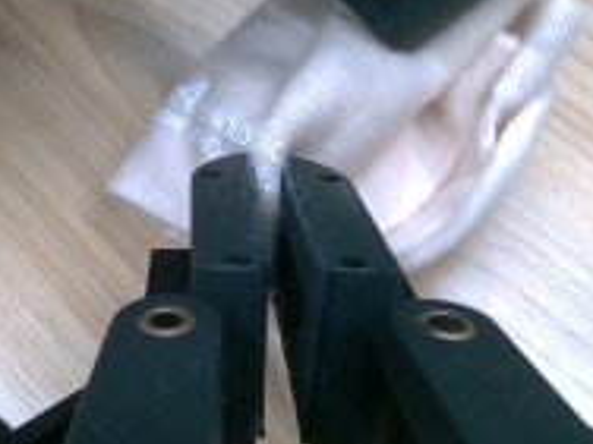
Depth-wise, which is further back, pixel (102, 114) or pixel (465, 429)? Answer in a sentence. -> The more distant is pixel (102, 114).
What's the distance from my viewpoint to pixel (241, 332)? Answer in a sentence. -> The depth is 6.9 cm.
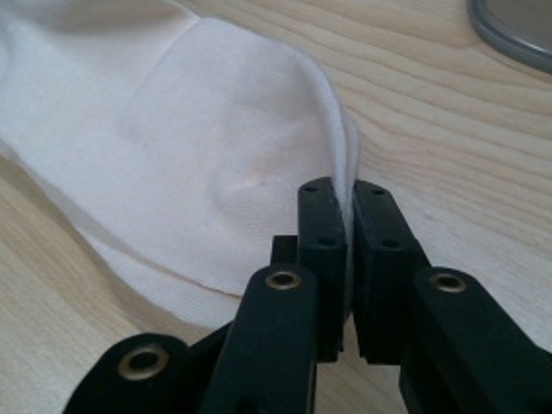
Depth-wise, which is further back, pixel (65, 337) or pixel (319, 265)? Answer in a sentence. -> The more distant is pixel (65, 337).
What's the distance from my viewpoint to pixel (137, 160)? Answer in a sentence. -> The depth is 14.0 cm.
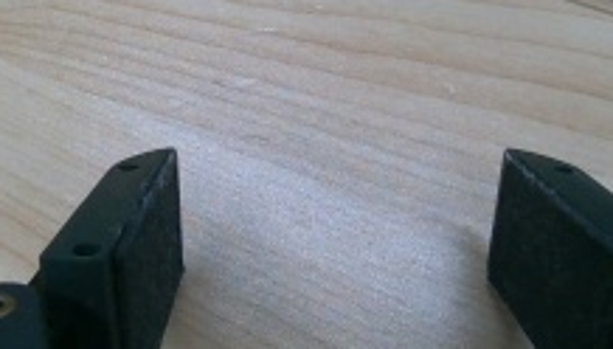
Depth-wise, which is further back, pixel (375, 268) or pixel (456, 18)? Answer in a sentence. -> The more distant is pixel (456, 18).
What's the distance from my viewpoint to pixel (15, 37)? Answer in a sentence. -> The depth is 13.5 cm.
